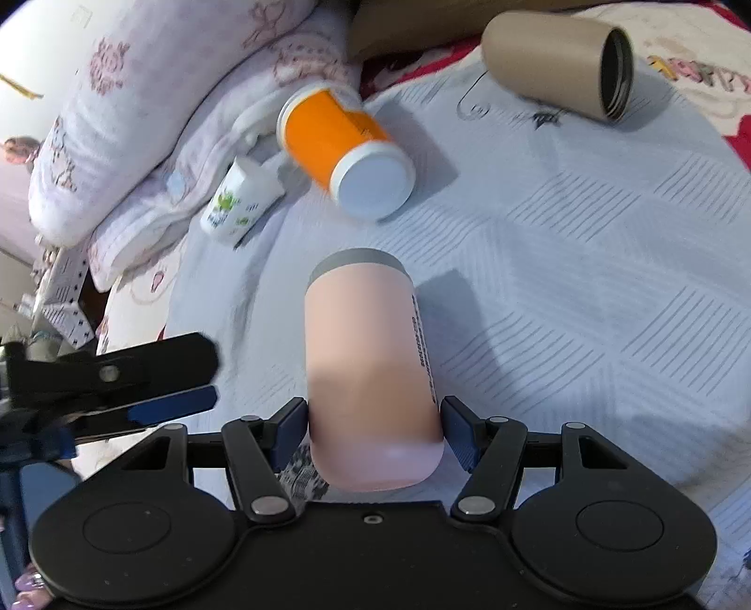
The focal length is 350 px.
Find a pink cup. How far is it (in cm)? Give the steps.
Location: (370, 356)
Endpoints: (307, 380), (427, 361)
Size in pixels = √((427 - 307)² + (380 - 361)²) = 121 px
Physical size ≈ 4.9 cm
Distance from the camera = focal length × physical size / size in pixels = 350 × 4.9 / 121 = 14.2 cm
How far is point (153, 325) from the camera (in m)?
0.48
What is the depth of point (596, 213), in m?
0.17
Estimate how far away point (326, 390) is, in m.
0.13
